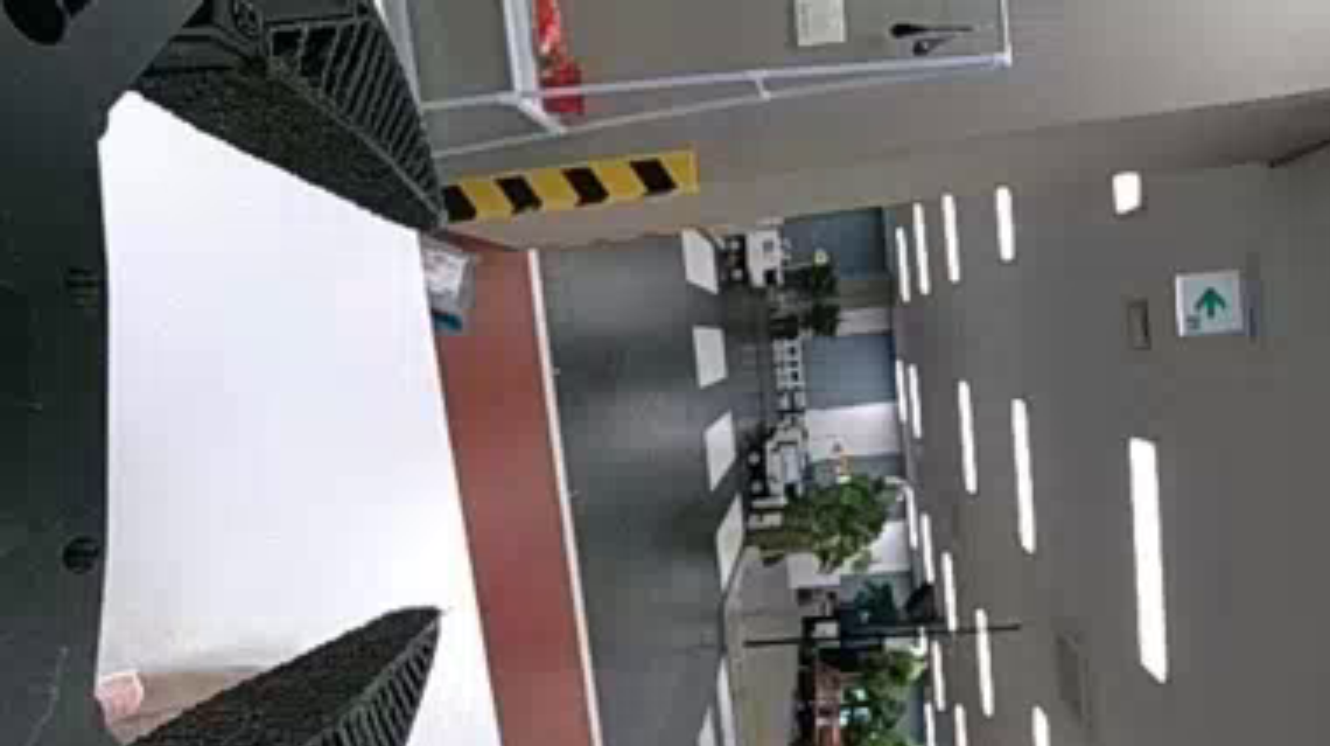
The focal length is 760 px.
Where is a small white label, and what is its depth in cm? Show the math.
Pixel: (1209, 292)
Edge pixels: (1177, 302), (1244, 302)
Span in the image = 1244 - 1177 = 67 px
Physical span: about 23.5 cm
Distance = focal length * physical span / span in the image = 760 * 23.5 / 67 = 266.6 cm
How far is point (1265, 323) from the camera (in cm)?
276.2
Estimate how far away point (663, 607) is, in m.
4.587
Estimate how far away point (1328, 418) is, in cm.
247.1
